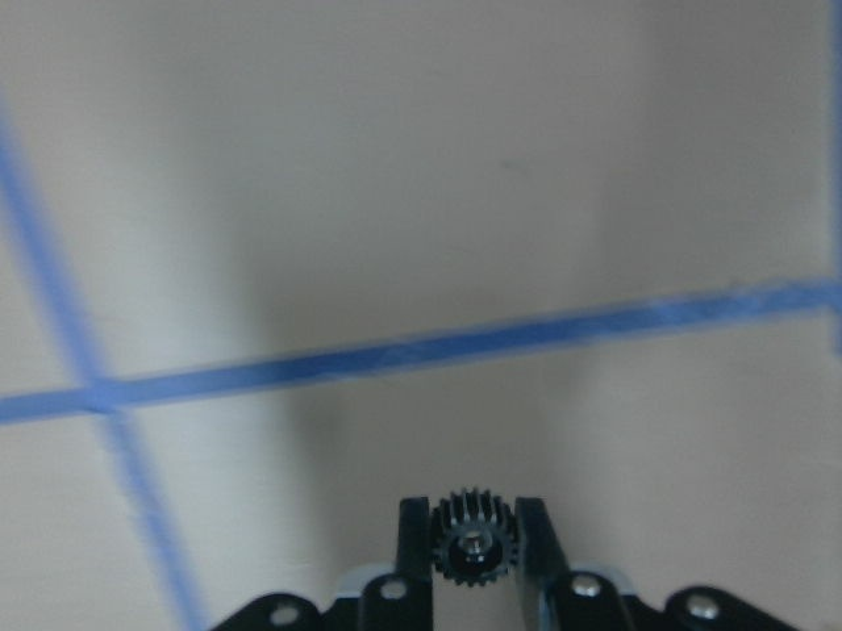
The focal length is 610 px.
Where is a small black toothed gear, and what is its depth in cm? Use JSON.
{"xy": [471, 529], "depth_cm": 14.0}
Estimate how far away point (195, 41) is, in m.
0.187
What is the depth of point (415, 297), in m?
0.208
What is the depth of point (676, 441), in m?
0.219
